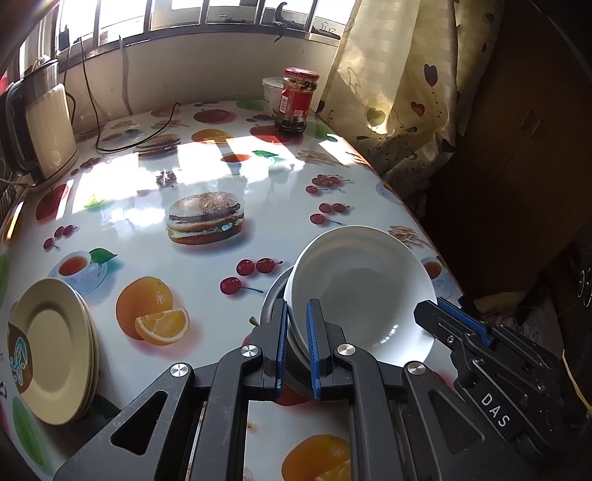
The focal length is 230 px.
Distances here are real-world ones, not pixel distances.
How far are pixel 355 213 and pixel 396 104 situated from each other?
0.426 m

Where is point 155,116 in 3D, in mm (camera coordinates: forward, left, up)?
(395, 329, 312)

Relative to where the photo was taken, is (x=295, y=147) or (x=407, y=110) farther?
(x=407, y=110)

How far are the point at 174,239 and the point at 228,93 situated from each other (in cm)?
48.2

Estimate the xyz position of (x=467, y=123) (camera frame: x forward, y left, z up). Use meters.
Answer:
(0.620, -0.705, 0.510)

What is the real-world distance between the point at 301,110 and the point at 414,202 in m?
0.518

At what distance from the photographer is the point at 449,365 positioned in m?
0.199

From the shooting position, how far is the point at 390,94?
420 mm

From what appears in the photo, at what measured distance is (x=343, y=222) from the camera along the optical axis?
0.295m

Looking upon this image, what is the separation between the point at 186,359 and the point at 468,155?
41.85 inches

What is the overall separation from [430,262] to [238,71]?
1.997 feet

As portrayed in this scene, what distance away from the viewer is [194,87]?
16.99 inches

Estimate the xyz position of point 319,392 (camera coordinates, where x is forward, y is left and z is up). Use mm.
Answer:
(65, -8, -48)

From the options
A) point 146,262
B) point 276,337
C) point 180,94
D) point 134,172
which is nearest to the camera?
point 276,337

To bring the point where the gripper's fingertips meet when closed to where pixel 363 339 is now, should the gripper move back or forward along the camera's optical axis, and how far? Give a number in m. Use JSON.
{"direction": "forward", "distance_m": 0.029}

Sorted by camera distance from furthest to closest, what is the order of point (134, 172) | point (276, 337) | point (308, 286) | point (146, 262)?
point (134, 172)
point (146, 262)
point (308, 286)
point (276, 337)

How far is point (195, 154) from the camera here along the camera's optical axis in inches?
12.68

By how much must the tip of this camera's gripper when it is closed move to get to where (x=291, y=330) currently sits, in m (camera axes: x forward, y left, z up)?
(-0.011, 0.002, -0.010)

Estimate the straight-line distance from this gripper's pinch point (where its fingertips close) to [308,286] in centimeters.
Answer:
2.0

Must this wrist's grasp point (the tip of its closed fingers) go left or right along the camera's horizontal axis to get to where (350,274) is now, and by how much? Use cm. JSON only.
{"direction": "right", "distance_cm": 4.1}

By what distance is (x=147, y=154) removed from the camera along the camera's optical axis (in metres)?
0.305

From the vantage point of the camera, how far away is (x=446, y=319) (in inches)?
4.70

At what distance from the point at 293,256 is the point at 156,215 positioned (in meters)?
0.175

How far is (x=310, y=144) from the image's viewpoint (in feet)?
1.333

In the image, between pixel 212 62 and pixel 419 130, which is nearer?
pixel 212 62

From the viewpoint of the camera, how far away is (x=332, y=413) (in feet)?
0.522

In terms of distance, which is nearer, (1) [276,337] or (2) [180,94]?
(1) [276,337]
